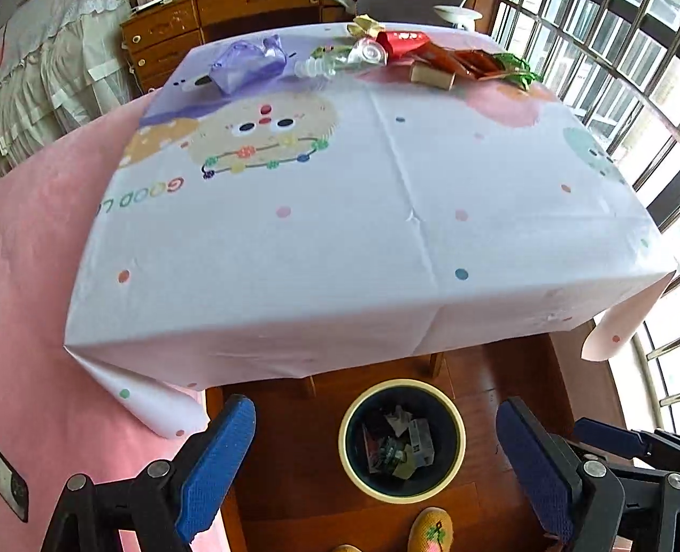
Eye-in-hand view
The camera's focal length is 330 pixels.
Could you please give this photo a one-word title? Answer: Tabletop
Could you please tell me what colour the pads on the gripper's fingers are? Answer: The pads on the gripper's fingers are blue.
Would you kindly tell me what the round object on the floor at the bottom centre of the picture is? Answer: It is a bin with some rubbish inside it.
Check if the wooden floor at pixel column 511, row 375 is closer to camera than the white printed tablecloth at pixel column 362, row 247. Answer: No
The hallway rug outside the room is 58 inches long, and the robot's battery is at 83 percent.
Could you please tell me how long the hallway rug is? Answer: The hallway rug is 58 inches long.
